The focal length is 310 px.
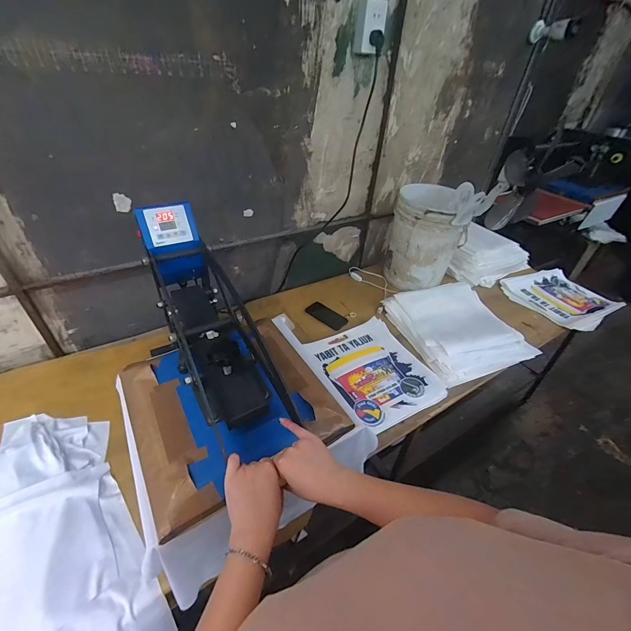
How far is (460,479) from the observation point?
5.100ft

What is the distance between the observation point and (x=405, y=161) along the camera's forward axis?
4.386ft

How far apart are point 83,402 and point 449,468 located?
1606 mm

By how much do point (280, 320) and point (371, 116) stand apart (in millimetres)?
804

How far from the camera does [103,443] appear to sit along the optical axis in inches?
30.97

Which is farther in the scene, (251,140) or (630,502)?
(630,502)

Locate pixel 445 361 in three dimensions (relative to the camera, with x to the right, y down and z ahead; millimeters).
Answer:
(429, 151, 1032)

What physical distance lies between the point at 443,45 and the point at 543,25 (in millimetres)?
449

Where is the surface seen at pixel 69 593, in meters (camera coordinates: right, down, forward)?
(-0.419, 0.474, 0.535)

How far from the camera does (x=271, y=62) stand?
33.98 inches

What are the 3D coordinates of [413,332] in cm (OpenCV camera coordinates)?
(35.8, 6.2, 114.5)

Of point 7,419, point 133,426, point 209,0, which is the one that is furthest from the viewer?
point 7,419

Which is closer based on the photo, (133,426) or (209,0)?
(133,426)

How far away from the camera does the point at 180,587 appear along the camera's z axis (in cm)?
56.1

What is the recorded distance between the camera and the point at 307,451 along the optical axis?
474 mm

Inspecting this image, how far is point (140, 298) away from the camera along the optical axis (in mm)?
1092

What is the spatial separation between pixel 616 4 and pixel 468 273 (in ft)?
6.028

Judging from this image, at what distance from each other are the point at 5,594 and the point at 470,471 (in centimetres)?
173.8

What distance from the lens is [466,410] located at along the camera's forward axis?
1.864 meters

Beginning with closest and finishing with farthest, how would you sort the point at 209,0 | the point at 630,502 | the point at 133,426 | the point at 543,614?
1. the point at 543,614
2. the point at 133,426
3. the point at 209,0
4. the point at 630,502

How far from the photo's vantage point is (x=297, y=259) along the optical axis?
132.5 cm

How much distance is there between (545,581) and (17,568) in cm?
79.0

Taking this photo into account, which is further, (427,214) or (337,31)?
(427,214)
